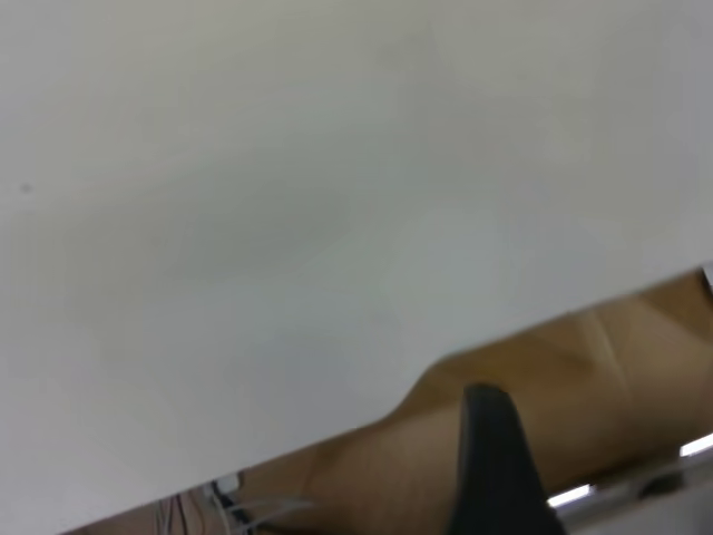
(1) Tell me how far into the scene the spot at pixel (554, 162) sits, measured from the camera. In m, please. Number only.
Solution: 0.496
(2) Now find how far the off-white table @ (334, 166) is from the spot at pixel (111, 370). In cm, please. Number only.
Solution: 21.2
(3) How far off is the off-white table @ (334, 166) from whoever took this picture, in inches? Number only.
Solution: 19.7
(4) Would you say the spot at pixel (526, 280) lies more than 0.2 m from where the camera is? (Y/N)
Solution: Y
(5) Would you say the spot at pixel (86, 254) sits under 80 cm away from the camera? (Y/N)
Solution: Y
